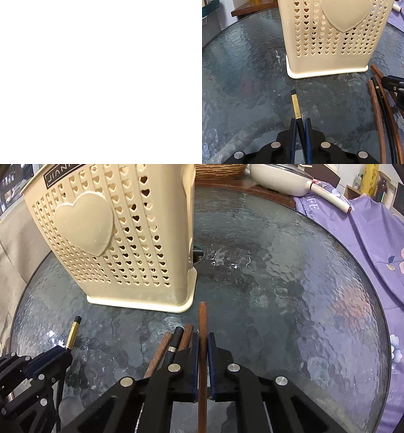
How far back is the spot at (388, 50) relative to the spot at (370, 91), as seen by the camera? No need to be exact. Answer: ~8cm
How far from the cream perforated utensil holder at (332, 25) is the spot at (234, 112)? No need to be exact. Answer: ~16cm
is the cream perforated utensil holder at (332, 25) further away than 30cm from cam Answer: no
What's the camera depth reading for the spot at (324, 161)? No need to be exact. Answer: ~6cm
Is it the spot at (213, 23) or the spot at (382, 23) that's farther from the camera? Answer: the spot at (213, 23)
distance from the spot at (397, 39) to the spot at (213, 23)? No need to be exact. Answer: ~99cm
